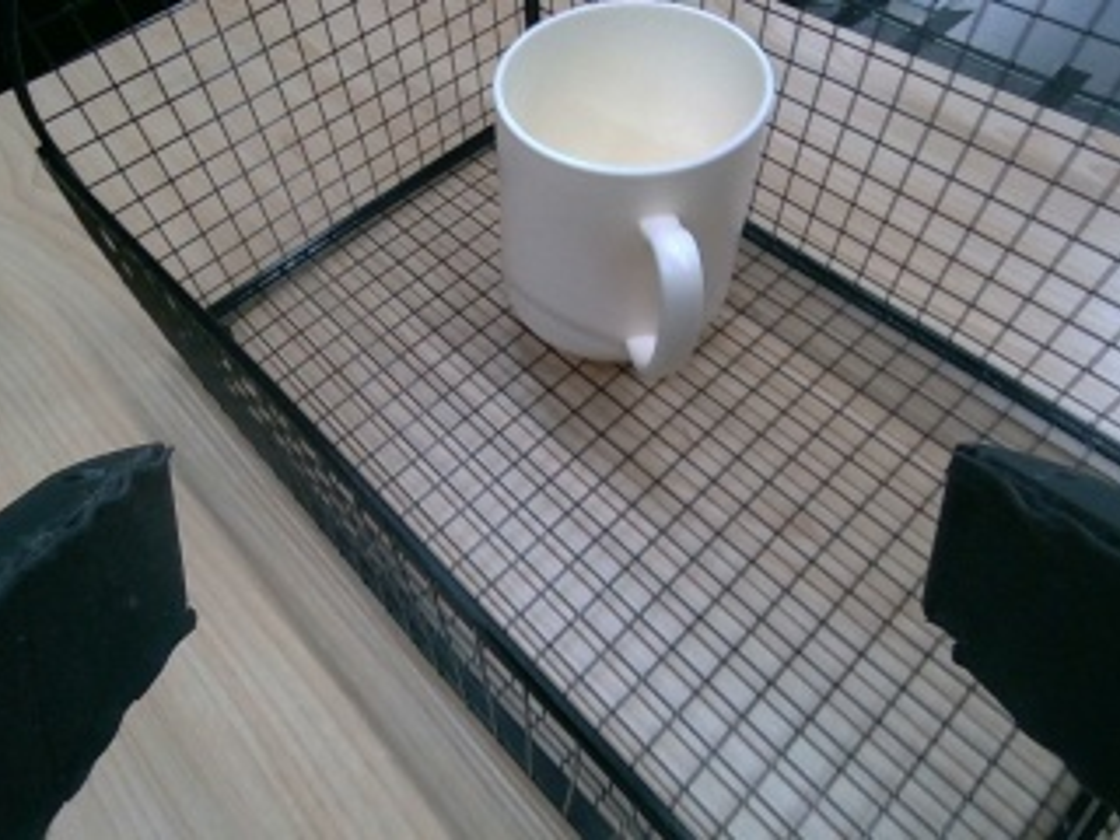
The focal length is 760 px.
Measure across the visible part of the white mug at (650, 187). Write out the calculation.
Real span ≈ 7.5 cm
Opposite edges: (499, 155), (745, 208)
Span in pixels = √((745 − 499)² + (208 − 155)²) = 252 px
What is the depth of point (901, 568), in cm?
23.3
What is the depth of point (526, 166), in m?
0.216
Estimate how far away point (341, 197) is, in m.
0.352
